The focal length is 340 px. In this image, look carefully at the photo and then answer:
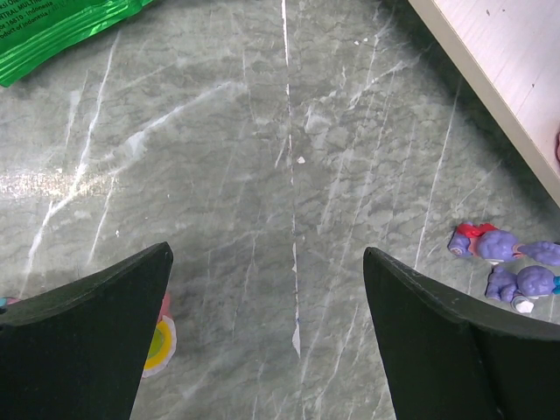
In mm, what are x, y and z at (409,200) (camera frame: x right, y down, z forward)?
(121, -10, 315)

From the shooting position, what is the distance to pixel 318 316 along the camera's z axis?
0.273m

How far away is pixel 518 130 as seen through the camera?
285 mm

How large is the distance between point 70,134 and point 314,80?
0.600 ft

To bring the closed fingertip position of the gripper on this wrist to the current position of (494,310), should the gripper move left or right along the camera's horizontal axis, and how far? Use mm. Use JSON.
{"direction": "right", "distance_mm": 58}

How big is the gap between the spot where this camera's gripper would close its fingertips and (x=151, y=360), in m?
0.084

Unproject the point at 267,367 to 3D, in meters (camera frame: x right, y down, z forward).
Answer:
(-0.009, 0.116, 0.255)

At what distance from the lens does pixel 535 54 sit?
11.52 inches

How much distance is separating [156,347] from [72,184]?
114 millimetres

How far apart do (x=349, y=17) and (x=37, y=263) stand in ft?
0.989

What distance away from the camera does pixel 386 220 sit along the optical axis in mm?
303

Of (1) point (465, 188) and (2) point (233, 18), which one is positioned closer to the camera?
(2) point (233, 18)

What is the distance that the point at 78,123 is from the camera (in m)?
0.212

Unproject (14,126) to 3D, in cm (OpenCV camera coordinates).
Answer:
(-15.5, -5.0, 19.9)

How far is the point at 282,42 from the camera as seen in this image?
26.9 centimetres

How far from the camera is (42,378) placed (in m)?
0.070

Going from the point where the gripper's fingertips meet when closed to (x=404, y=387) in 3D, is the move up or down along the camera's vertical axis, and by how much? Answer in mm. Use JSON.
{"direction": "down", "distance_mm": 34}

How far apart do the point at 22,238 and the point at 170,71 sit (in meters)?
0.140

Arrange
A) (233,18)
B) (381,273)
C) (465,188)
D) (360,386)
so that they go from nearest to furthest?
(381,273), (233,18), (360,386), (465,188)

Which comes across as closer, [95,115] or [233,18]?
[95,115]

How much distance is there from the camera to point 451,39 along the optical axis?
0.260 m

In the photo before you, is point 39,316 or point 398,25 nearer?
point 39,316

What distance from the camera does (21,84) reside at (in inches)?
7.90

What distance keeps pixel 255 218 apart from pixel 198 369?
0.113m

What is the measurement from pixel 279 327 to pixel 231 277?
0.180 ft

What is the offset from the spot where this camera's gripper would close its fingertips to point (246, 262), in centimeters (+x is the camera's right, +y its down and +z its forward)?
(-1.8, 1.9, 10.2)

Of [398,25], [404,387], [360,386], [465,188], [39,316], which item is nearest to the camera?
[39,316]
